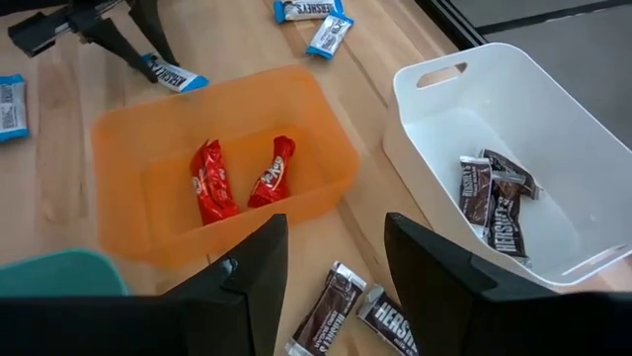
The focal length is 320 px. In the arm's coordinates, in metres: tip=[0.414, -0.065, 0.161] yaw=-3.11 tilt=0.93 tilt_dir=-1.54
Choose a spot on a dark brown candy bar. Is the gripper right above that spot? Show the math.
Dark brown candy bar: at (310, 342)
Where the gripper would land: (327, 312)
Error right in the picture ≈ -0.013 m
Error up in the picture ≈ -0.020 m
Picture right, in the arm's axes = (cos(yaw), sin(yaw)) = (cos(-3.11), sin(-3.11)) = (-1.000, -0.032)
Picture up, in the arm's axes = (-sin(yaw), cos(yaw)) = (0.032, -1.000)
Move = error right * picture right + error up * picture up = -0.013 * (-1.000, -0.032) + (-0.020) * (0.032, -1.000) = (0.012, 0.020) m
Goal = tip + move = (0.414, -0.065) + (0.012, 0.020) = (0.426, -0.045) m
Length of the move = sqrt(0.012^2 + 0.020^2) = 0.023 m
Lined up (within 0.02 m)? 0.023 >= 0.02, so no
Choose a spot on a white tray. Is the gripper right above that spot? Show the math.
White tray: at (501, 109)
Where the gripper would land: (327, 312)
Error right in the picture ≈ 0.179 m
Error up in the picture ≈ 0.192 m
Picture right, in the arm's axes = (cos(yaw), sin(yaw)) = (cos(-3.11), sin(-3.11)) = (-1.000, -0.032)
Picture up, in the arm's axes = (-sin(yaw), cos(yaw)) = (0.032, -1.000)
Move = error right * picture right + error up * picture up = 0.179 * (-1.000, -0.032) + 0.192 * (0.032, -1.000) = (-0.173, -0.198) m
Goal = tip + move = (0.414, -0.065) + (-0.173, -0.198) = (0.241, -0.263) m
Length of the move = sqrt((-0.173)^2 + (-0.198)^2) = 0.263 m
Lined up (within 0.02 m)? 0.263 >= 0.02, so no
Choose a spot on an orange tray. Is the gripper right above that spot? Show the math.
Orange tray: at (260, 107)
Where the gripper would land: (327, 312)
Error right in the picture ≈ -0.064 m
Error up in the picture ≈ 0.178 m
Picture right, in the arm's axes = (cos(yaw), sin(yaw)) = (cos(-3.11), sin(-3.11)) = (-1.000, -0.032)
Picture up, in the arm's axes = (-sin(yaw), cos(yaw)) = (0.032, -1.000)
Move = error right * picture right + error up * picture up = -0.064 * (-1.000, -0.032) + 0.178 * (0.032, -1.000) = (0.070, -0.176) m
Goal = tip + move = (0.414, -0.065) + (0.070, -0.176) = (0.484, -0.241) m
Length of the move = sqrt(0.070^2 + (-0.176)^2) = 0.189 m
Lined up (within 0.02 m)? 0.189 >= 0.02, so no
